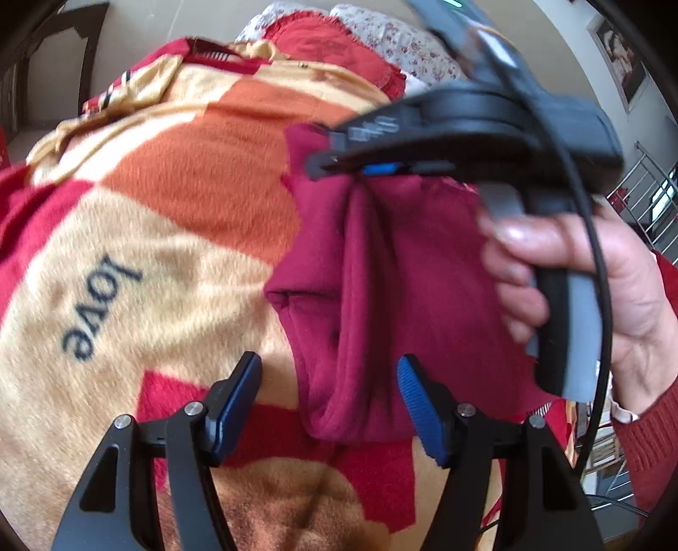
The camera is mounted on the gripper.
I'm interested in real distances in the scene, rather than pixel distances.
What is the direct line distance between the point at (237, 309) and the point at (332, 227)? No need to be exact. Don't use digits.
Six centimetres.

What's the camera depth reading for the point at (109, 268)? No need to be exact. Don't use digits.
Nine centimetres.

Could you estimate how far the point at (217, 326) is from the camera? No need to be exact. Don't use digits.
Eleven centimetres.

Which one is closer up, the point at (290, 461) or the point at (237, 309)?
The point at (290, 461).

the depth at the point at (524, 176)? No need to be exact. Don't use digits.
Nine centimetres.

